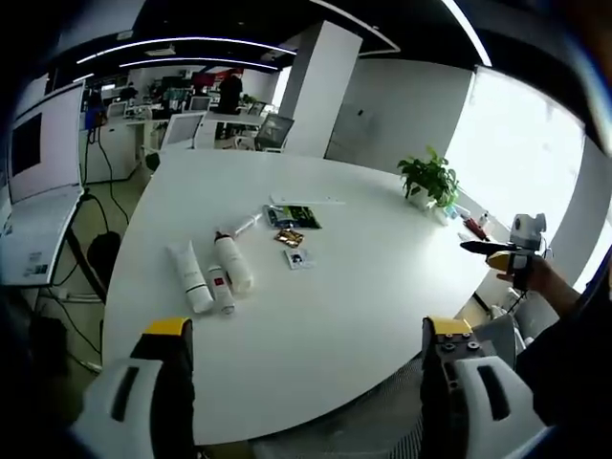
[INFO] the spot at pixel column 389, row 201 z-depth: 99.7cm
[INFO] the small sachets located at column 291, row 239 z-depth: 51.0cm
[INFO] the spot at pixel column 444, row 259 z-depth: 65.9cm
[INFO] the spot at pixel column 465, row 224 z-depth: 120.6cm
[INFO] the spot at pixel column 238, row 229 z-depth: 44.7cm
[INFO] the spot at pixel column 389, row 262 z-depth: 54.9cm
